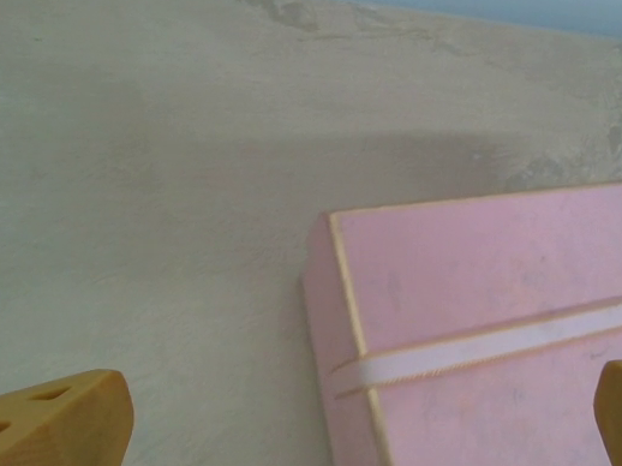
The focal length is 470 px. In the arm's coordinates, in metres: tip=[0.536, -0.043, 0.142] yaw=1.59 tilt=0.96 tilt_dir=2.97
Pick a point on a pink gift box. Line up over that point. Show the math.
Pink gift box: at (470, 318)
Spot straight below the gripper: (282, 422)
Error right in the picture ≈ 0.054 m
Error up in the picture ≈ 0.030 m
Picture right, in the arm's axes = (cos(yaw), sin(yaw)) = (cos(1.59), sin(1.59)) = (-0.019, 1.000)
Picture up, in the arm's axes = (-sin(yaw), cos(yaw)) = (-1.000, -0.019)
Move = error right × picture right + error up × picture up = 0.054 × (-0.019, 1.000) + 0.030 × (-1.000, -0.019) = (-0.031, 0.053) m
Target = tip + move = (0.536, -0.043) + (-0.031, 0.053) = (0.505, 0.010) m
Length of the move = √((-0.031)² + 0.053²) = 0.061 m
Lined up to begin with (within 0.02 m)? 0.061 ≥ 0.02, so no
